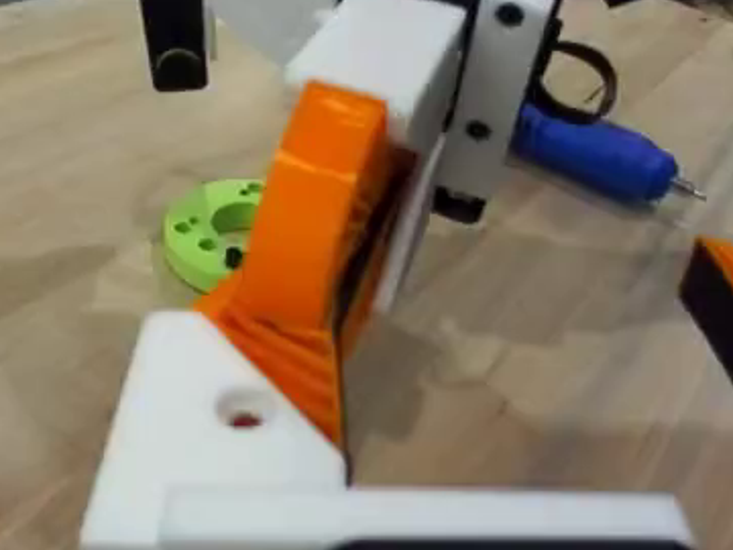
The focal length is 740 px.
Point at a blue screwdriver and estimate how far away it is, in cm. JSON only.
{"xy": [599, 153], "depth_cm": 51.2}
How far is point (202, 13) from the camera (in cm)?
30.5
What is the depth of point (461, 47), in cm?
20.1
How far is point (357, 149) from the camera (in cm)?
13.4
